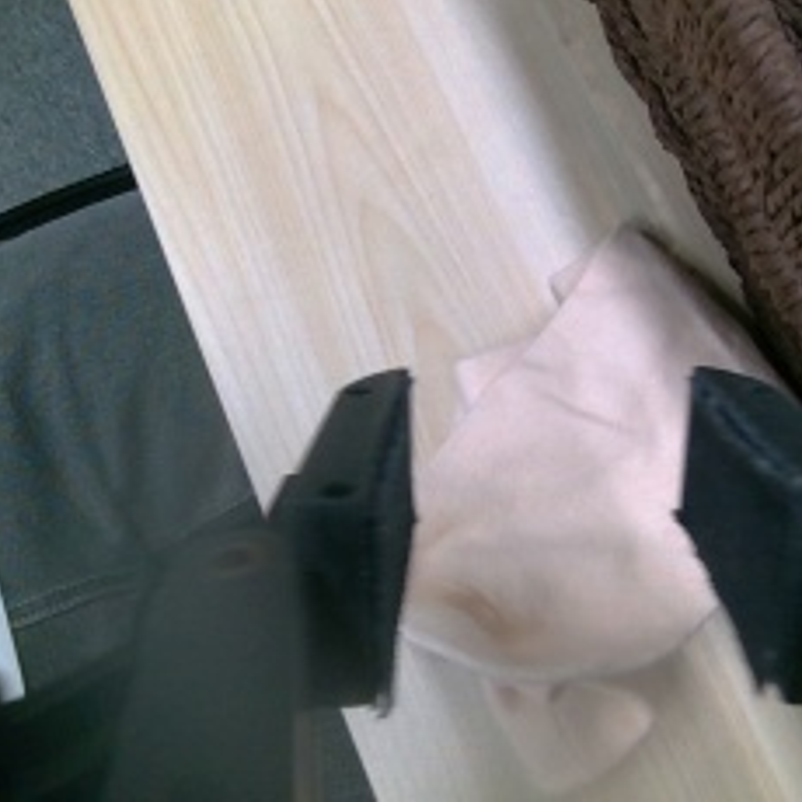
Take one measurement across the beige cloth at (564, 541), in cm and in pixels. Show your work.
Real span: about 12.7 cm
Edge pixels: (497, 717), (672, 265)
Span in the image = sqrt((672 - 497)^2 + (717 - 265)^2) = 485 px
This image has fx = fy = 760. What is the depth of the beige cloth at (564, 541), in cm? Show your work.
Distance from the camera = focal length * real span / span in the image = 760 * 12.7 / 485 = 19.9 cm
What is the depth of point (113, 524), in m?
0.353
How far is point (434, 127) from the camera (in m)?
0.240
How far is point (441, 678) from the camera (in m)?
0.223
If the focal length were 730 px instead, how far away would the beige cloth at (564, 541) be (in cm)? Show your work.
Distance from the camera = focal length * real span / span in the image = 730 * 12.7 / 485 = 19.1 cm
